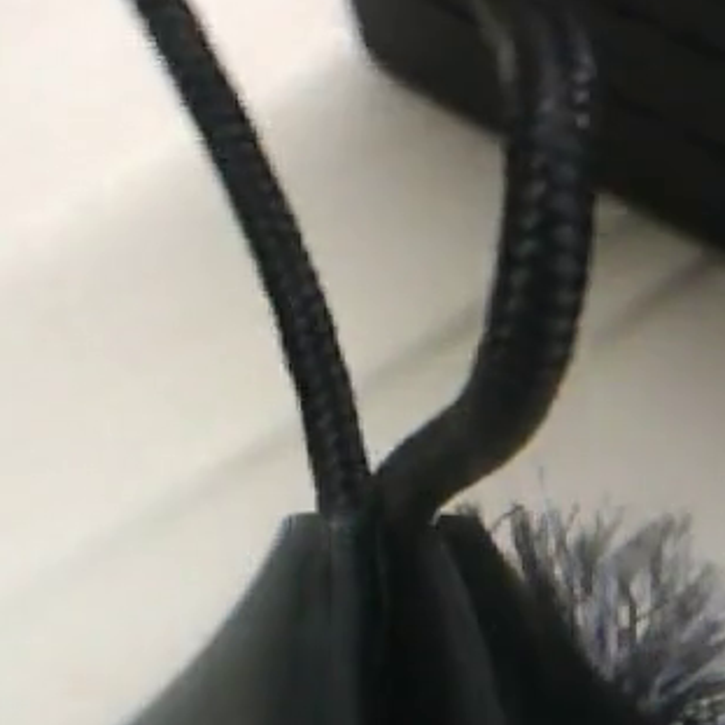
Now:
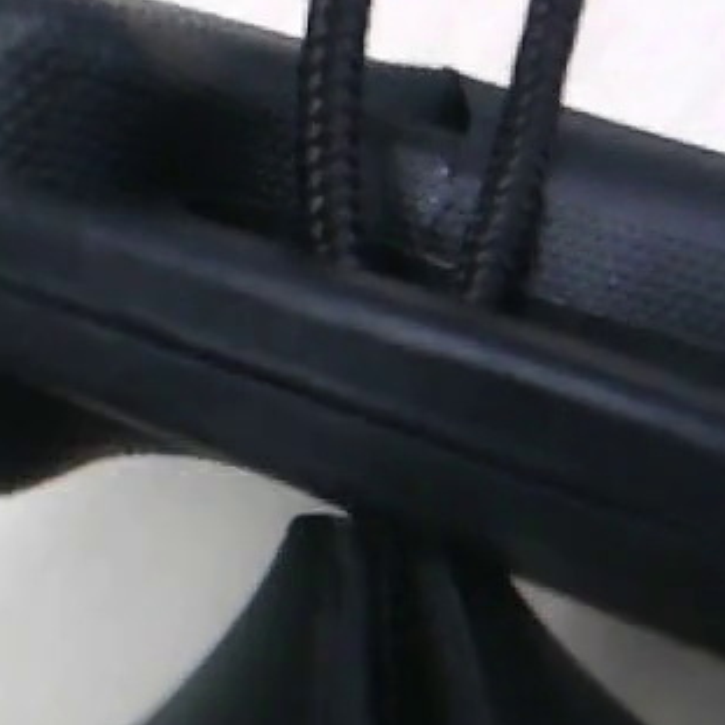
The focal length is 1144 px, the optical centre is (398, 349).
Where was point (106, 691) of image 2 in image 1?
[201, 390]
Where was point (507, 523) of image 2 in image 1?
moved
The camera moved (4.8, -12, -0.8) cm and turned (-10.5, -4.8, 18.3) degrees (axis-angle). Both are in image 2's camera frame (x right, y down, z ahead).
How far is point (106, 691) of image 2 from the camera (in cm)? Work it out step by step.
In image 1: (201, 390)
Lens distortion: small
Corrected for the turn = (201, 390) rotated by (10.5, 4.8, -18.3) degrees = (286, 228)
Parallax in y = 228 - 691 = -463 px
Pixels from centre = 228 - 349 = -121 px
Depth = (focal length * move down - pixels from centre * move ahead) / parallax = (1144 * (-12) - (-121) * (-0.8)) / (-463) = (-13728 - 96.8) / (-463) = -13824.8 / (-463) = 29.9 cm
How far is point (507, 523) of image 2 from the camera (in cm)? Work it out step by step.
In image 1: it moved, so can't triangulate
Depth by eye: about 9.7 cm
